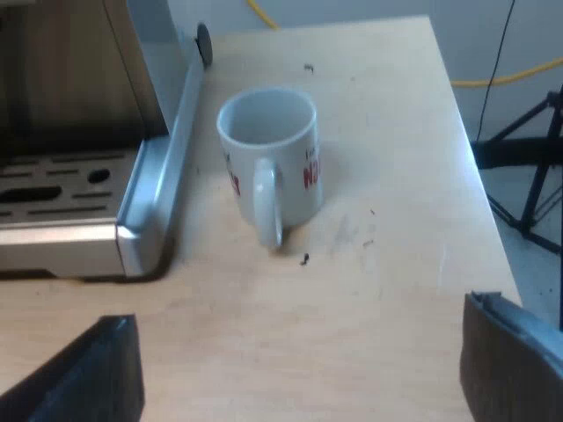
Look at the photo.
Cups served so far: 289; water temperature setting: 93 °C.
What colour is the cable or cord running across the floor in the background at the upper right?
Yellow
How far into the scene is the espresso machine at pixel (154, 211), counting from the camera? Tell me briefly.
Its depth is about 44.0 cm.
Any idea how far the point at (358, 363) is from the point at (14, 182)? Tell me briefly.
Looks like 32.7 cm.
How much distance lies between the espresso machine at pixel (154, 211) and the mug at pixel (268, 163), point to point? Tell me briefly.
Approximately 10.4 cm.
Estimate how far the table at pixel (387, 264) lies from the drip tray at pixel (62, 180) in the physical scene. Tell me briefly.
approx 28.4 cm
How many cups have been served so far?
So far, 289 cups have been served.
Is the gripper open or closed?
The gripper is open.
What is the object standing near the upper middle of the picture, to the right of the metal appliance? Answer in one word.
Mug
